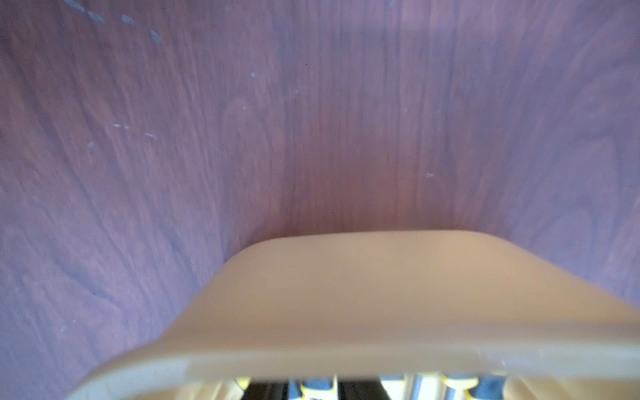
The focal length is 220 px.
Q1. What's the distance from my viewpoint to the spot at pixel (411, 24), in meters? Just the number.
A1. 0.074

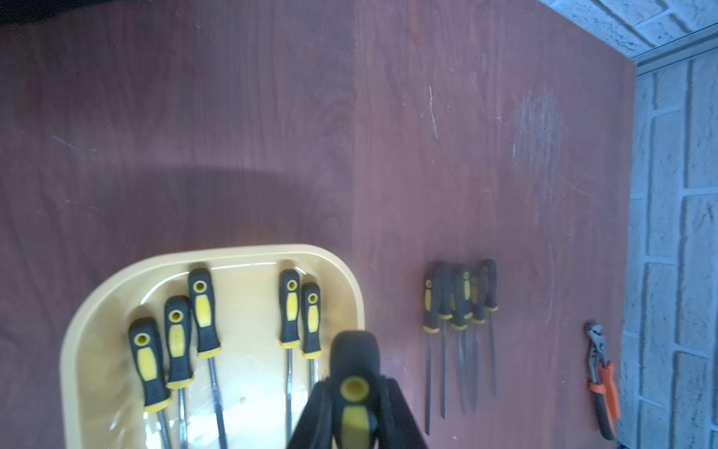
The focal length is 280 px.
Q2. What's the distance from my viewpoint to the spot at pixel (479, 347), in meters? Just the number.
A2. 0.352

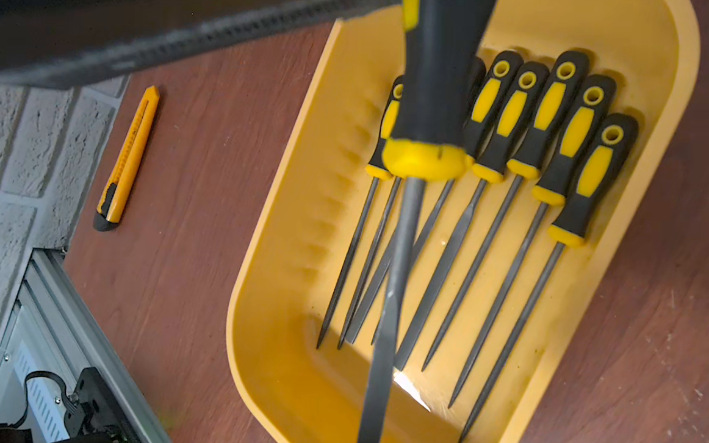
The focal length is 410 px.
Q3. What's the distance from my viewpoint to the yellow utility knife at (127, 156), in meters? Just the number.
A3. 0.437

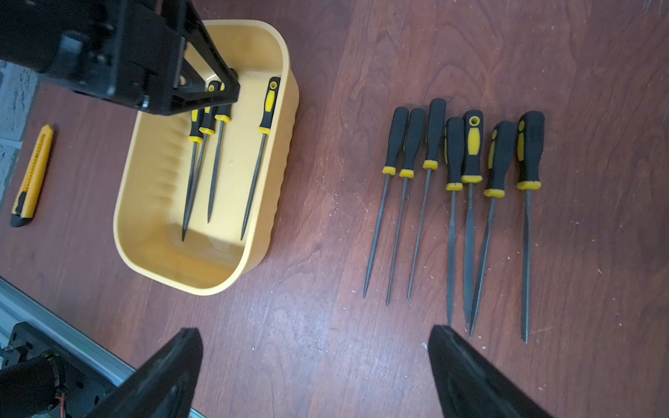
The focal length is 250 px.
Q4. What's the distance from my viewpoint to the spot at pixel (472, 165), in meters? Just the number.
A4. 0.231

